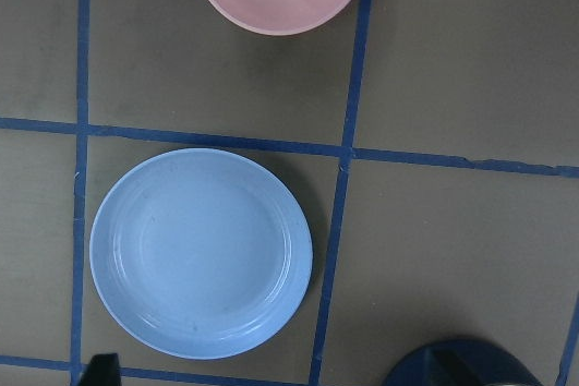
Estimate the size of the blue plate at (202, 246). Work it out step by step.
True span ≈ 19.8 cm
Edge pixels: (91, 253), (311, 253)
Span in the image = 311 - 91 = 220 px
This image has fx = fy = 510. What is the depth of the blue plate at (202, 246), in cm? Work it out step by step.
Depth = focal length × true span / span in the image = 510 × 19.8 / 220 = 45.9 cm
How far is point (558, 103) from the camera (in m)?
0.437
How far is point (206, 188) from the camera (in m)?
0.460
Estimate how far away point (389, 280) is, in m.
0.476
